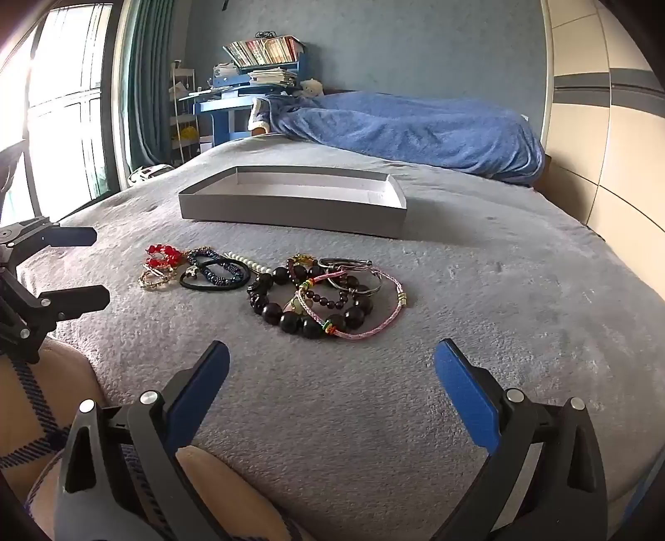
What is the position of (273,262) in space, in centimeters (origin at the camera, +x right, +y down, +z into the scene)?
(-5.1, -1.0, 23.0)

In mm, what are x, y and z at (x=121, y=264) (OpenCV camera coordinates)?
(-226, -9, 209)

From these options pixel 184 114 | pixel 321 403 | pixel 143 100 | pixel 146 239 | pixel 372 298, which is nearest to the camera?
pixel 321 403

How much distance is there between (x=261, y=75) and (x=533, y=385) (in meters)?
1.669

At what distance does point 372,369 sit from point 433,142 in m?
1.064

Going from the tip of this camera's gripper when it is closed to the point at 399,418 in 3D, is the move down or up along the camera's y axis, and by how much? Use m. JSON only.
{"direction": "down", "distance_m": 0.038}

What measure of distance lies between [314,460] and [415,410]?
0.058 metres

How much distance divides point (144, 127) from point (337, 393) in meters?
2.243

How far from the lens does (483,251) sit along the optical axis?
0.919ft

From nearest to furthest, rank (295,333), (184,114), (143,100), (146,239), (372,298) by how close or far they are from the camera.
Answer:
(295,333) < (372,298) < (146,239) < (143,100) < (184,114)

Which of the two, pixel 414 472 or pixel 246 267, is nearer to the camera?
pixel 414 472

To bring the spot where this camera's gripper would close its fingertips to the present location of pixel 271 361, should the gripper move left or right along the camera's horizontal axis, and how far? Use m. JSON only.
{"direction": "left", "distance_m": 0.034}

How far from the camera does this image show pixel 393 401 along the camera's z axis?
122mm

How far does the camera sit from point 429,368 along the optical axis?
13.8 cm

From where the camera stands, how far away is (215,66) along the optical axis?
1.403 meters

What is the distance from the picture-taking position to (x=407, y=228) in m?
0.314

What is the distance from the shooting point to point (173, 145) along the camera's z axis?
1.732 meters

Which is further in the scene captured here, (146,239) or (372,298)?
(146,239)

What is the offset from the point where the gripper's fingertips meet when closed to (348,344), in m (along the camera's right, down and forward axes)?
(0.011, 0.008, 0.025)

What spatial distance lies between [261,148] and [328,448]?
3.090 feet

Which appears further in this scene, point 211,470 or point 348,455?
point 348,455

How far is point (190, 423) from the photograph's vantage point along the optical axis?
6.5cm

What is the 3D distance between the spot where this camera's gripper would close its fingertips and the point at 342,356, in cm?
2.3

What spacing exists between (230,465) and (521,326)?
0.224 meters

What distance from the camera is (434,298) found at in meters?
0.197

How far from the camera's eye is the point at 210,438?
0.316 feet

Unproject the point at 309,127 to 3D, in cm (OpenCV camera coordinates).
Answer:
(-9.1, -66.7, 103.6)
